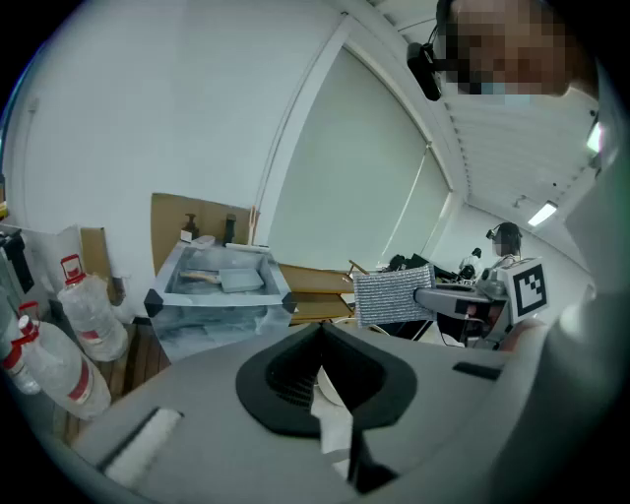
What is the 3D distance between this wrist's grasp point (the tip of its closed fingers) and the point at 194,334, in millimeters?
557

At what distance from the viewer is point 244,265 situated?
2.613 ft

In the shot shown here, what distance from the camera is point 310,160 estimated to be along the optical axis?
1014 mm

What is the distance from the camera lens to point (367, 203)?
4.944 feet

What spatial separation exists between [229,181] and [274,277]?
58.1cm

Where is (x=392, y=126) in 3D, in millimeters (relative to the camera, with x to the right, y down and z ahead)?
(792, -1307, 1187)

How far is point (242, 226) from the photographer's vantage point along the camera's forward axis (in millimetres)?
829

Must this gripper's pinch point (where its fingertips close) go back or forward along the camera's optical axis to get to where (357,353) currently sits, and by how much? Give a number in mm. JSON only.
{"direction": "back", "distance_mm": 41}

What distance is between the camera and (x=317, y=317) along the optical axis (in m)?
0.973

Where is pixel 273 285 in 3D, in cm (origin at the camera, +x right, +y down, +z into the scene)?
(-19.7, 15.9, 64.6)

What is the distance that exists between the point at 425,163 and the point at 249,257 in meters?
2.596

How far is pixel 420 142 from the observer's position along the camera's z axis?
4.896 feet

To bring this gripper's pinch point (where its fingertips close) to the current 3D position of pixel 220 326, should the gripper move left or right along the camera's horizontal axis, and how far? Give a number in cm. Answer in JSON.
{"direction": "left", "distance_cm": 35.0}

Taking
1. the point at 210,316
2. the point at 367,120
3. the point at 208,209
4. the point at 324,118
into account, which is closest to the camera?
the point at 210,316

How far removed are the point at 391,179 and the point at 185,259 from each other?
6.504ft

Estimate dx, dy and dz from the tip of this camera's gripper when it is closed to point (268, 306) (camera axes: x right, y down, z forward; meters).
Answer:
(-0.179, 0.144, 0.383)

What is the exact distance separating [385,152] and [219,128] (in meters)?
1.487

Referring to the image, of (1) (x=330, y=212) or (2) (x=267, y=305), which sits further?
(1) (x=330, y=212)

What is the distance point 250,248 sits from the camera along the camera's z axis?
798mm

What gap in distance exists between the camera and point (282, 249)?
1230 millimetres

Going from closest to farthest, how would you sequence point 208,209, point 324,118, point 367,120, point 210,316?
point 210,316
point 208,209
point 324,118
point 367,120

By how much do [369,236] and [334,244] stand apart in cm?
54.7

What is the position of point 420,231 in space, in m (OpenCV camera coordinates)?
(2.040, -0.374, 2.557)

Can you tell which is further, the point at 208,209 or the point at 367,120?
the point at 367,120

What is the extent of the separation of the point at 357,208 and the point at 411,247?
1.909 metres

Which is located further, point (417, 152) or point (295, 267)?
point (417, 152)

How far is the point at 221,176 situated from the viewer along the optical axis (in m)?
0.677
